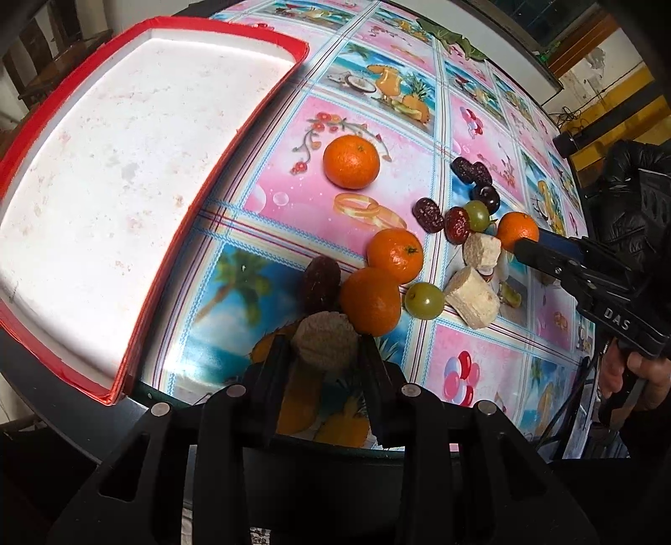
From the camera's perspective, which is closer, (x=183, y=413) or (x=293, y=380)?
(x=183, y=413)

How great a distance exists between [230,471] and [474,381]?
18.7 centimetres

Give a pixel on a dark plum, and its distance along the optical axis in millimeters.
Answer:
(487,196), 184 millimeters

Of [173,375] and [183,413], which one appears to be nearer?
[183,413]

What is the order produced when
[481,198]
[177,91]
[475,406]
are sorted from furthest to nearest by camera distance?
[481,198] → [177,91] → [475,406]

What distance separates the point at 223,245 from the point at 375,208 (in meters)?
0.102

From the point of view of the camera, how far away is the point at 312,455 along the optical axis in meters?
0.123

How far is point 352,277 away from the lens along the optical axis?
0.431 ft

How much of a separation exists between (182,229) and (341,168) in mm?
96

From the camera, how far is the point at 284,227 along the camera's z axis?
15.1 cm

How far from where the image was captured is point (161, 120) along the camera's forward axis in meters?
0.136

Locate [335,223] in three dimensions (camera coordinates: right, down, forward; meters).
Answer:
(0.008, -0.032, 0.160)

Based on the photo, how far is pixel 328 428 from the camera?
0.130 meters

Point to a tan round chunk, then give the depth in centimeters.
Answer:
(325, 339), 11.3 centimeters

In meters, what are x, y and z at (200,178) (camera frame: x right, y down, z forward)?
(-0.075, -0.059, 0.138)

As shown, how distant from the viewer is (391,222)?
172 millimetres

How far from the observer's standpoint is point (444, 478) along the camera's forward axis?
41 millimetres

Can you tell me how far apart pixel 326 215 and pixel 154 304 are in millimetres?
113

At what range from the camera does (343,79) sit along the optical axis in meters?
0.201
